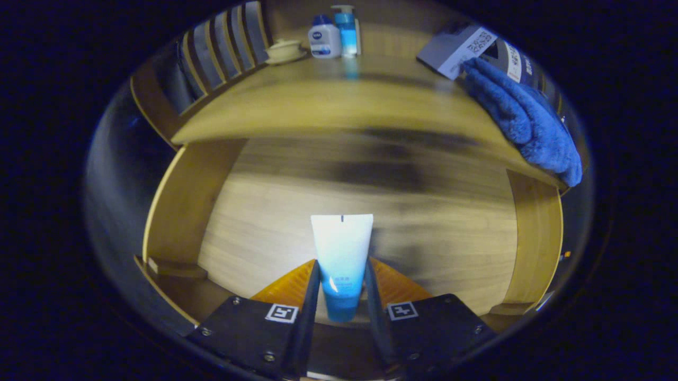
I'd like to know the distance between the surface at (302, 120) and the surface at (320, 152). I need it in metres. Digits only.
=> 0.158
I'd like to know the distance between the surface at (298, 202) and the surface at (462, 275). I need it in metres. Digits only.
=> 0.269
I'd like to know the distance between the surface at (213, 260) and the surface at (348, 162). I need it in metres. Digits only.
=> 0.294
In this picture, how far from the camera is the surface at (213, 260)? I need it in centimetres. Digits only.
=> 20.8
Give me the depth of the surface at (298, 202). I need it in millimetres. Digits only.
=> 246
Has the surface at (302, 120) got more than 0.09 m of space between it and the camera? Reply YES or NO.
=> YES.
